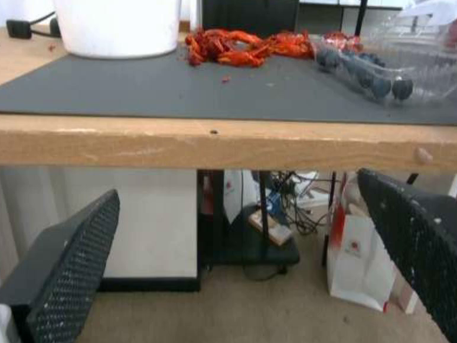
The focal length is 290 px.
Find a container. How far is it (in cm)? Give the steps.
Pixel: (113, 16)
Opposite edges: (55, 10), (178, 22)
Size in pixels = √((178 - 55)² + (22 - 10)²) = 124 px
True size ≈ 18.6 cm
Depth = focal length × true size / size in pixels = 290 × 18.6 / 124 = 43.5 cm
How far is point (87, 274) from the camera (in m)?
0.09
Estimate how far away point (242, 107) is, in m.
0.28
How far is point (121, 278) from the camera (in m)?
1.12
